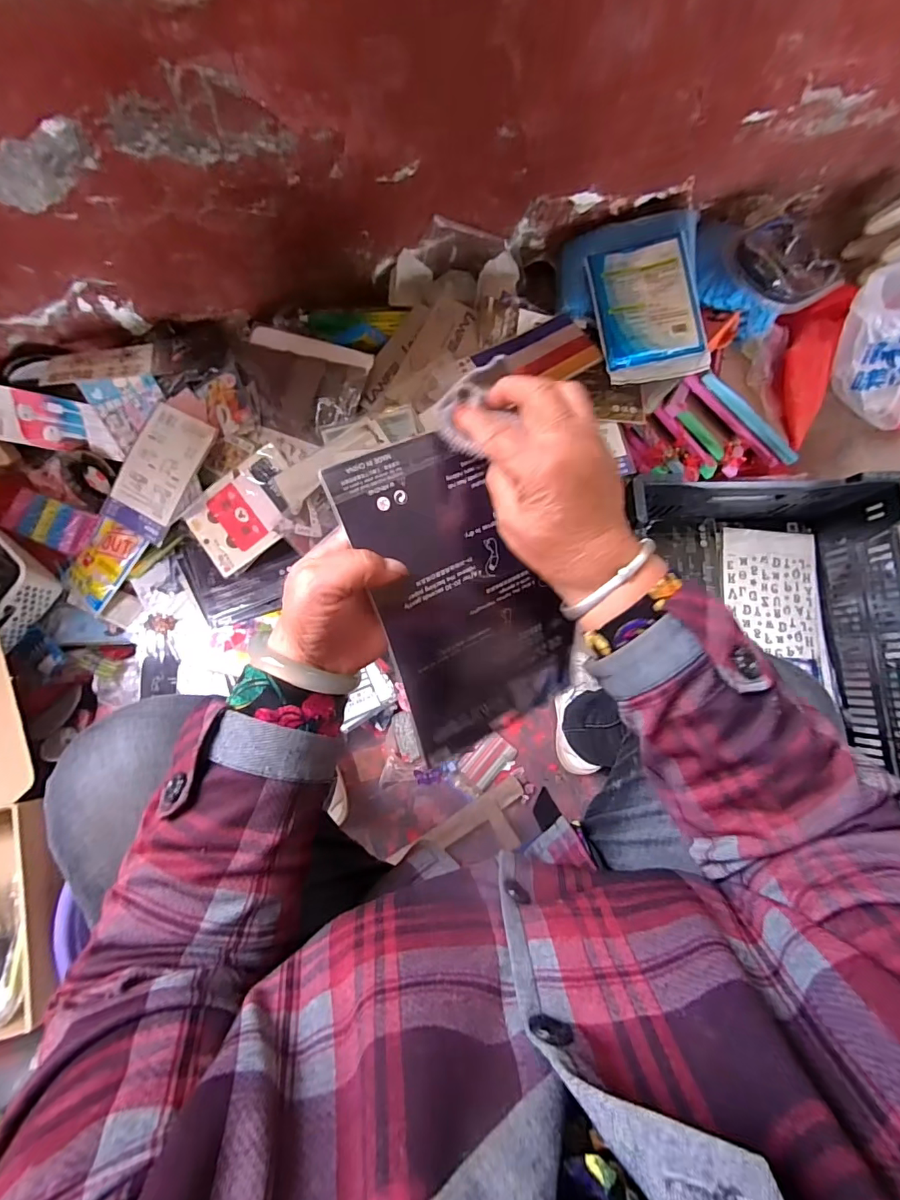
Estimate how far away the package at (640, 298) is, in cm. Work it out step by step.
Edge pixels: (636, 247), (663, 381)
Actual span ~ 20.7 cm
Span in pixels = sqrt((663 - 636)**2 + (381 - 247)**2) = 137 px
Focal length ~ 480 px
Depth = focal length * actual span / span in pixels = 480 * 20.7 / 137 = 72.5 cm
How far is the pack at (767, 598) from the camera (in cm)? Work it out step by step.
Edge pixels: (789, 532), (802, 667)
Actual span ~ 22.8 cm
Span in pixels = sqrt((802 - 789)**2 + (667 - 532)**2) = 136 px
Depth = focal length * actual span / span in pixels = 480 * 22.8 / 136 = 80.5 cm
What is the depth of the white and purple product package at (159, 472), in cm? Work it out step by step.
Edge pixels: (187, 414), (131, 530)
Actual span ~ 19.4 cm
Span in pixels = sqrt((187 - 131)**2 + (530 - 414)**2) = 129 px
Depth = focal length * actual span / span in pixels = 480 * 19.4 / 129 = 72.2 cm
